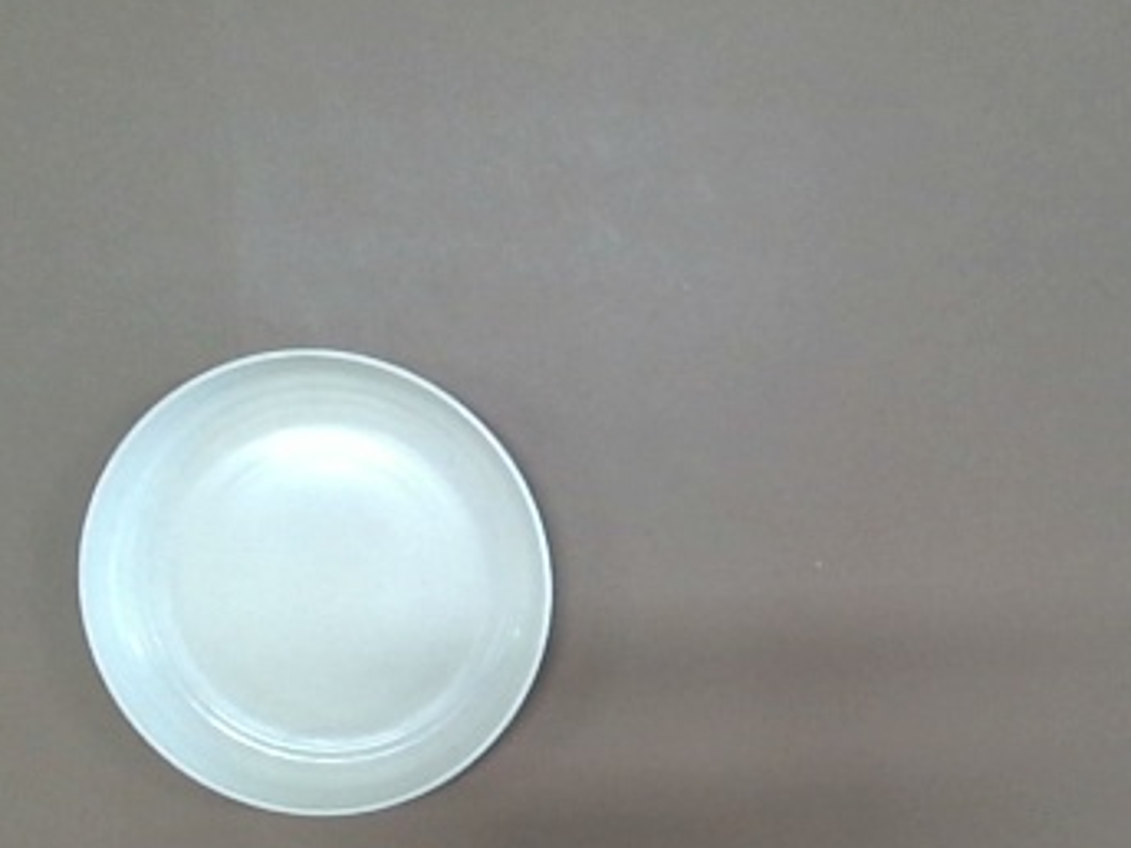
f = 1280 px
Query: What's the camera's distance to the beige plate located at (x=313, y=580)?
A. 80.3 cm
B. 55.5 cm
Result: B.
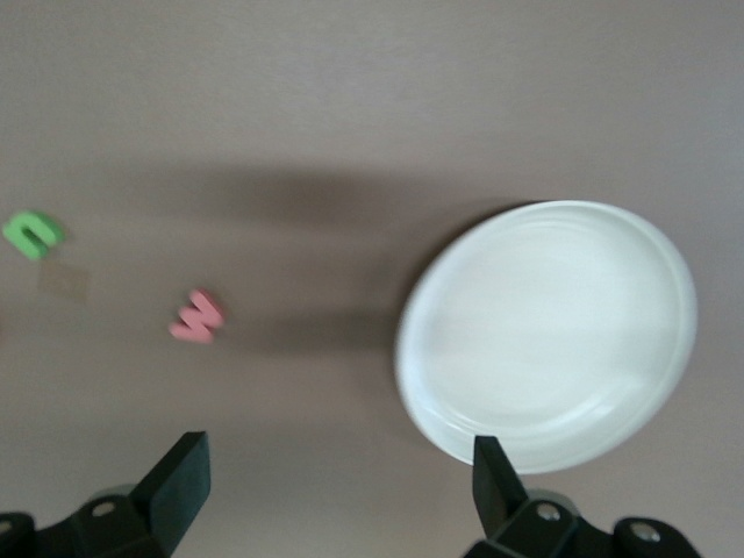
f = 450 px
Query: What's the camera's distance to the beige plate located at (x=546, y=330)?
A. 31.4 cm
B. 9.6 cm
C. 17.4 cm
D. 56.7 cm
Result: A.
